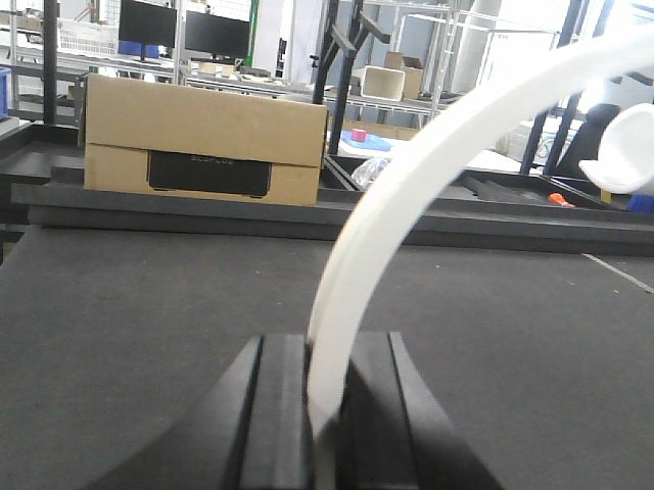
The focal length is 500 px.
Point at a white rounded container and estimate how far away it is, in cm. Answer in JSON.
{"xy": [634, 149], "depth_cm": 200.9}
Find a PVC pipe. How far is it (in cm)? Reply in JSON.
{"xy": [409, 173], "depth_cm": 8.9}
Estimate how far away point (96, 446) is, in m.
0.50
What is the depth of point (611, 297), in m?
1.07
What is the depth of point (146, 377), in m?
0.61
